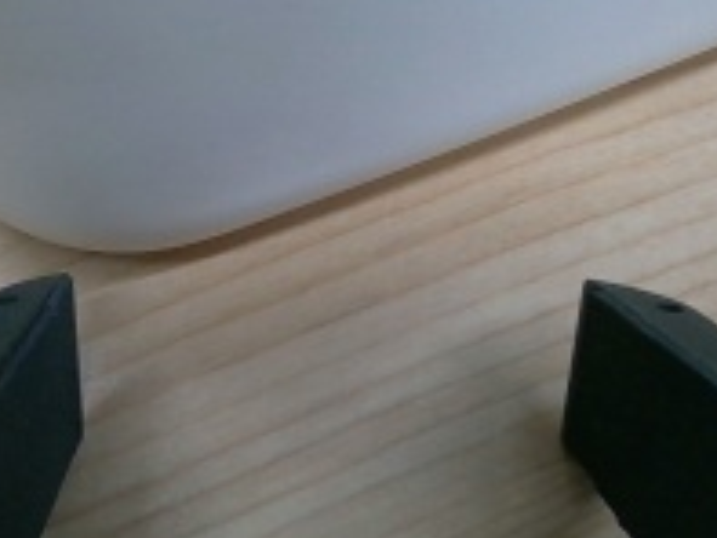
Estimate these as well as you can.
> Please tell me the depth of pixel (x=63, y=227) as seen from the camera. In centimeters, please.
9.8 centimeters
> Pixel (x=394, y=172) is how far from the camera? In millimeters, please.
131 millimeters
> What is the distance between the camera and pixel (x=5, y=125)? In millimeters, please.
83 millimeters
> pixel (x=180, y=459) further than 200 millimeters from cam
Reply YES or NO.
NO
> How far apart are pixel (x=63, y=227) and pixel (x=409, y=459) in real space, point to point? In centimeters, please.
5.5 centimeters
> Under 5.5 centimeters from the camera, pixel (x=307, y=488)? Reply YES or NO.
NO
